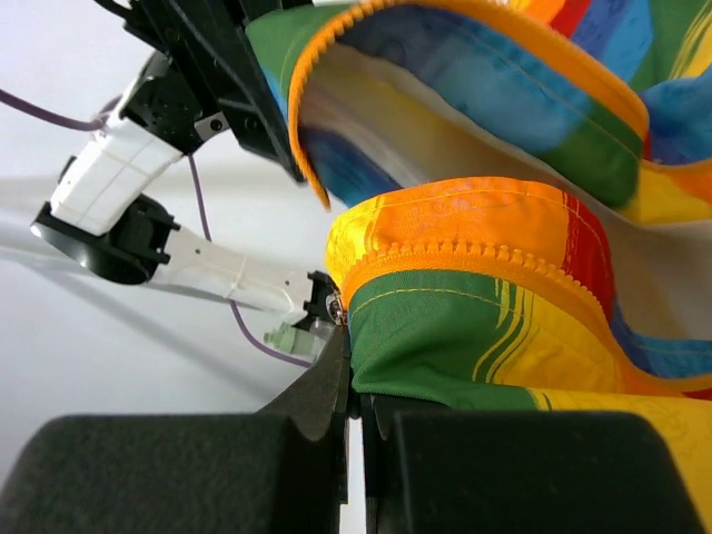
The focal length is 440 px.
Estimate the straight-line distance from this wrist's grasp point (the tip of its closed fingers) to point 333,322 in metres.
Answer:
0.472

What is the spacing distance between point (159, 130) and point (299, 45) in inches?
9.05

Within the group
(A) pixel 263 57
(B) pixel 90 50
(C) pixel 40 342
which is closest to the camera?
(A) pixel 263 57

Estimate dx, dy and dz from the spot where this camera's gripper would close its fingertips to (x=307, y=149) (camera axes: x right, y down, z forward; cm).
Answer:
(-1.8, -6.6, 0.8)

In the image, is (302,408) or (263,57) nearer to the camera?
(302,408)

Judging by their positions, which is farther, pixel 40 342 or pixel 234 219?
pixel 40 342

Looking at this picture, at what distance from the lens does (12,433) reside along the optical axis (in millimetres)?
1302

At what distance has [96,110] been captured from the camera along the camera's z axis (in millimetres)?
783

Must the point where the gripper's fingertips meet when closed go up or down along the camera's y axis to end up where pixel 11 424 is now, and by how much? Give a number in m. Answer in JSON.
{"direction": "down", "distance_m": 0.430}

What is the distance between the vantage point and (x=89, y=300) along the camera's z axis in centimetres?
111.1

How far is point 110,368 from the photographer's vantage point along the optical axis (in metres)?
1.236

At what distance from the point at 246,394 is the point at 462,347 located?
1.361 metres

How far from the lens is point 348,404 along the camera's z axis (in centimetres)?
8.8

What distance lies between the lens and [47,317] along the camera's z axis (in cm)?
112.1

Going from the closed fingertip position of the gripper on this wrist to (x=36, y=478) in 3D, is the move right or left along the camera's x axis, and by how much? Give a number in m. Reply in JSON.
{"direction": "left", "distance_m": 0.021}

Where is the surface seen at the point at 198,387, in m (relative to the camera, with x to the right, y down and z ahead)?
(-0.503, 0.350, 1.322)

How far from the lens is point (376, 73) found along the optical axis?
0.169 metres

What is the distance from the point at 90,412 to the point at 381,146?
1479 millimetres

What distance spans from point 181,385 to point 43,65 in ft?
2.943

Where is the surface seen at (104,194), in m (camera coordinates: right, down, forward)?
(-0.244, -0.073, 0.406)

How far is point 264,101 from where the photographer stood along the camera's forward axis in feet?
0.542

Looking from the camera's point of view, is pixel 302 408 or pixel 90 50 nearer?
pixel 302 408

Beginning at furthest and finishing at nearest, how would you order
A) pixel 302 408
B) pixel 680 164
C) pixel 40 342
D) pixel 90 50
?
pixel 40 342
pixel 90 50
pixel 680 164
pixel 302 408

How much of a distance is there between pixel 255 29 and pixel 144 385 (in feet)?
4.401

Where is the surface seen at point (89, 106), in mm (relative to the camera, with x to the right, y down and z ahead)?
(-493, -299, 777)

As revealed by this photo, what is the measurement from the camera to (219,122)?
0.231 meters
